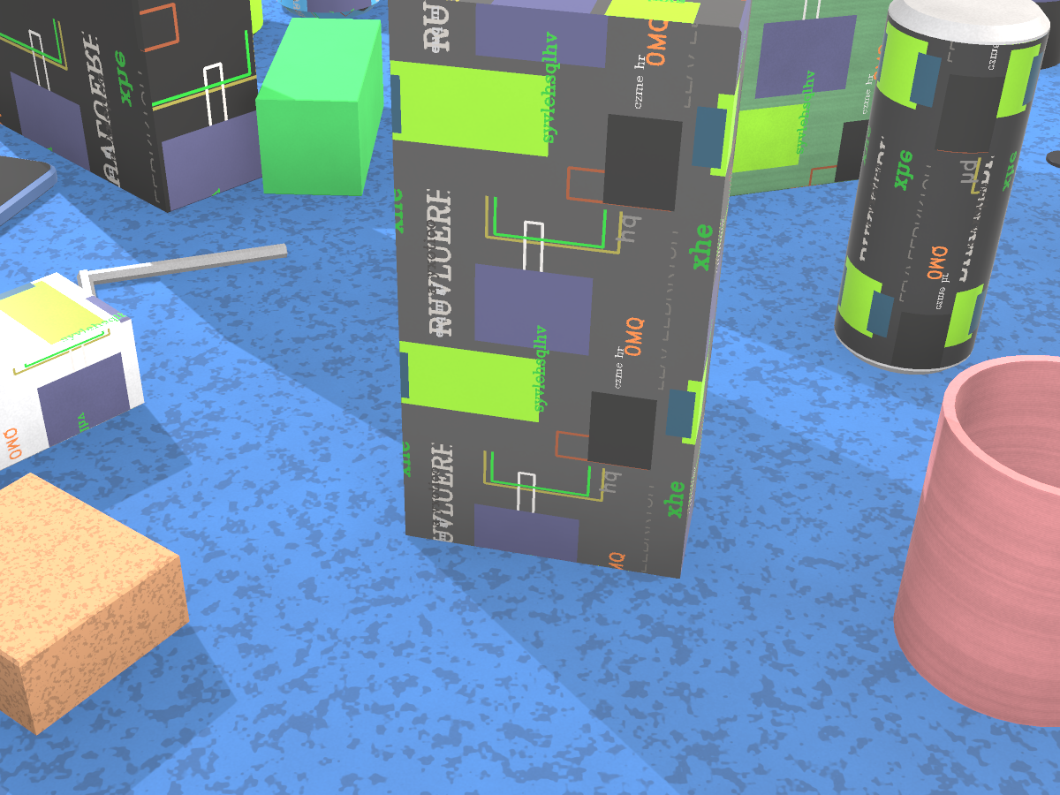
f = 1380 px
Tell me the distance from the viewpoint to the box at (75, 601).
36.6 cm.

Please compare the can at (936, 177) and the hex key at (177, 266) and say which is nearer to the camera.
The can.

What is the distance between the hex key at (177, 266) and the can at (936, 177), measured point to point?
30.1 cm.

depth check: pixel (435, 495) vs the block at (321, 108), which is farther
The block at (321, 108).

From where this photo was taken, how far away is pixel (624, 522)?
41.0 cm.

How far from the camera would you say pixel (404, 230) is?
37.2 cm.

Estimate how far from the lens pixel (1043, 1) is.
76.8 cm.

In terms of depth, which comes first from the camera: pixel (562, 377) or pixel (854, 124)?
Pixel (562, 377).

